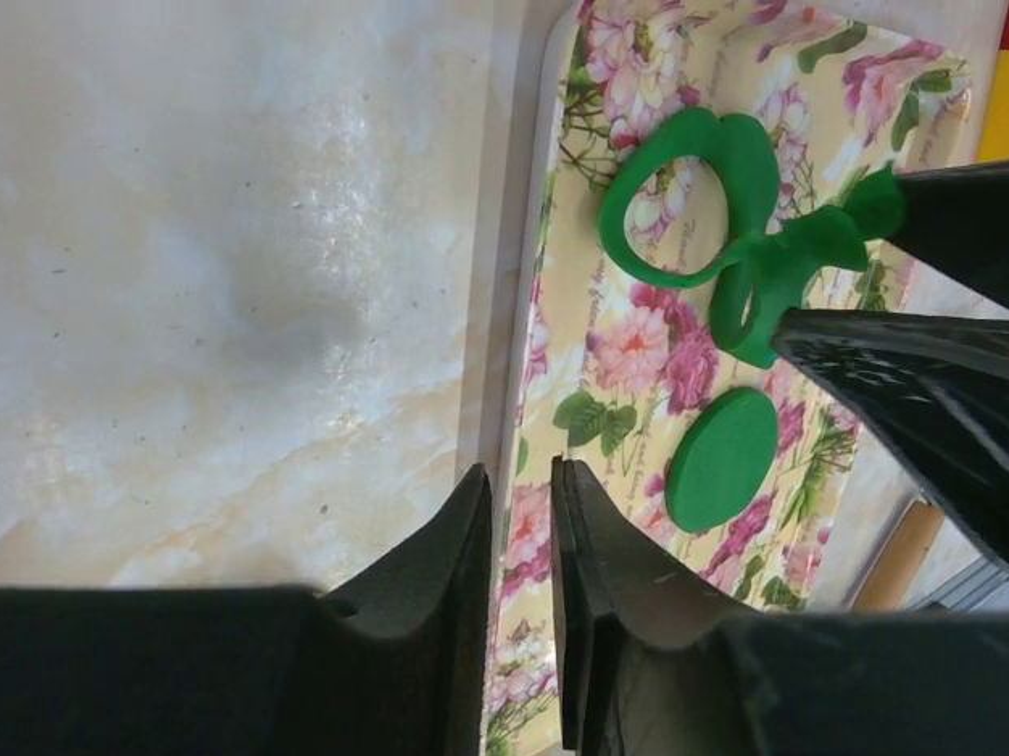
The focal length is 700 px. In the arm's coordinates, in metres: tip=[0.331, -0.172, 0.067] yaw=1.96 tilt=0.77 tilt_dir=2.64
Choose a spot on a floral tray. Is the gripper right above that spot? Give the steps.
Floral tray: pixel (853, 89)
Spot straight below the gripper: (413, 396)
Offset right in the image ≈ 0.178 m
Offset up in the image ≈ 0.076 m
Image right, in the arm's axes = (cos(yaw), sin(yaw)) = (cos(1.96), sin(1.96)) = (-0.379, 0.925)
Image up, in the arm's axes = (-sin(yaw), cos(yaw)) = (-0.925, -0.379)
Move = offset right × image right + offset up × image up = 0.178 × (-0.379, 0.925) + 0.076 × (-0.925, -0.379) = (-0.138, 0.136) m
Target = tip + move = (0.331, -0.172) + (-0.138, 0.136) = (0.193, -0.036) m
Length of the move = √((-0.138)² + 0.136²) = 0.194 m
Lined up (within 0.02 m)? 0.194 ≥ 0.02, so no
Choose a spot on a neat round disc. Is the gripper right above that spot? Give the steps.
Neat round disc: pixel (726, 452)
Spot straight below the gripper: (413, 396)
Offset right in the image ≈ 0.131 m
Offset up in the image ≈ -0.057 m
Image right, in the arm's axes = (cos(yaw), sin(yaw)) = (cos(1.96), sin(1.96)) = (-0.379, 0.925)
Image up, in the arm's axes = (-sin(yaw), cos(yaw)) = (-0.925, -0.379)
Move = offset right × image right + offset up × image up = 0.131 × (-0.379, 0.925) + (-0.057) × (-0.925, -0.379) = (0.003, 0.143) m
Target = tip + move = (0.331, -0.172) + (0.003, 0.143) = (0.334, -0.029) m
Length of the move = √(0.003² + 0.143²) = 0.143 m
Lined up (within 0.02 m)? 0.143 ≥ 0.02, so no
